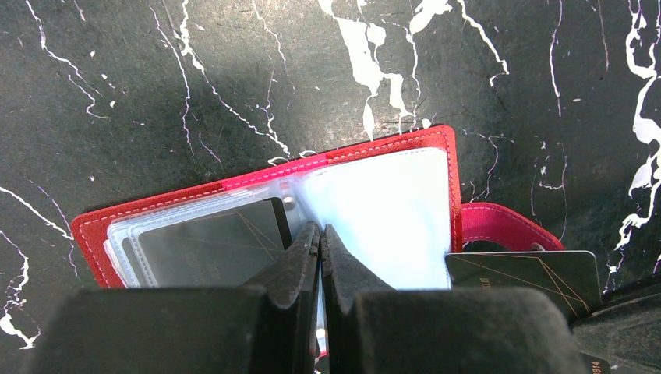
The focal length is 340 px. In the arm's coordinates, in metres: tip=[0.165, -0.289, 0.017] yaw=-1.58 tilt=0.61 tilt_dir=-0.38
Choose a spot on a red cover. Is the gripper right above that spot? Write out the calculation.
Red cover: pixel (90, 224)
Where the gripper would land: (317, 227)
Gap right in the image ≈ -0.090 m
Gap up in the image ≈ 0.010 m
Image right, in the arm's axes = (cos(yaw), sin(yaw)) = (cos(-1.58), sin(-1.58)) = (-0.009, -1.000)
Image up, in the arm's axes = (-sin(yaw), cos(yaw)) = (1.000, -0.009)
Move = gap right * image right + gap up * image up = -0.090 * (-0.009, -1.000) + 0.010 * (1.000, -0.009) = (0.011, 0.090) m
Target = tip + move = (0.165, -0.289) + (0.011, 0.090) = (0.176, -0.199) m
Length of the move = sqrt(0.011^2 + 0.090^2) = 0.091 m
Lined up (within 0.02 m)? 0.091 >= 0.02, so no
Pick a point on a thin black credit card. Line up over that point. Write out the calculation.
Thin black credit card: pixel (558, 273)
Where the gripper would land: (317, 227)
Gap right in the image ≈ 0.082 m
Gap up in the image ≈ -0.006 m
Image right, in the arm's axes = (cos(yaw), sin(yaw)) = (cos(-1.58), sin(-1.58)) = (-0.009, -1.000)
Image up, in the arm's axes = (-sin(yaw), cos(yaw)) = (1.000, -0.009)
Move = gap right * image right + gap up * image up = 0.082 * (-0.009, -1.000) + (-0.006) * (1.000, -0.009) = (-0.007, -0.082) m
Target = tip + move = (0.165, -0.289) + (-0.007, -0.082) = (0.158, -0.371) m
Length of the move = sqrt((-0.007)^2 + (-0.082)^2) = 0.082 m
Lined up before the move (within 0.02 m)? 0.082 >= 0.02, so no
